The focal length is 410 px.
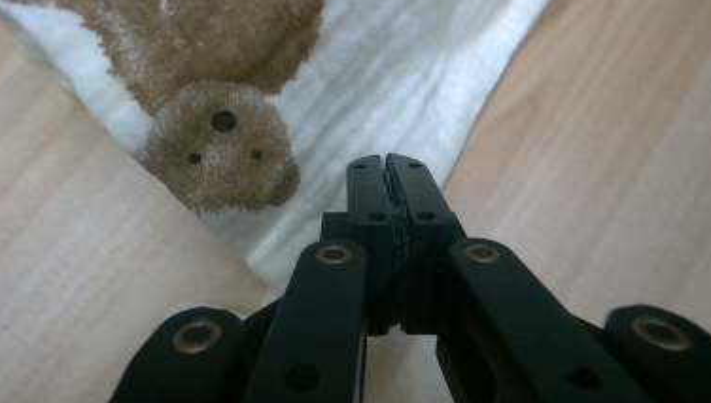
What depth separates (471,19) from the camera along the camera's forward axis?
11.9cm

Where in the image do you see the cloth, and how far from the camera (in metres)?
(407, 63), 0.114 metres

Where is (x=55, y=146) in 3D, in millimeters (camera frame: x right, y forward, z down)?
(-79, 107, -15)

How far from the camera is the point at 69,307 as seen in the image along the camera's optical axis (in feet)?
0.327

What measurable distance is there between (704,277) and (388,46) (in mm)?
113

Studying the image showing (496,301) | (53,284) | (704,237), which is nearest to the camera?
(496,301)

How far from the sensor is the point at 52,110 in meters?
0.109

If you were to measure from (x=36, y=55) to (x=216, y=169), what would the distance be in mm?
63

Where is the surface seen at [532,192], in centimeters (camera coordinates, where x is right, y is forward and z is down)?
(5.1, 11.9, -0.3)

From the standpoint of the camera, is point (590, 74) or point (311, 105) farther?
point (590, 74)

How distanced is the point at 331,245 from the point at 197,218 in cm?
4.7

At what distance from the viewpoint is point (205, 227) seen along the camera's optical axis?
4.07 inches

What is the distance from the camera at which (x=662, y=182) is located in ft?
0.407

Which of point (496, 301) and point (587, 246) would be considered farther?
point (587, 246)

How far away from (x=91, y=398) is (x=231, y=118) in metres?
0.074

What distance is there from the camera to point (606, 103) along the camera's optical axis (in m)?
0.128

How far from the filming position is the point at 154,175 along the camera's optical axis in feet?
0.342

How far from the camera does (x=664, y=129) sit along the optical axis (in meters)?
0.128
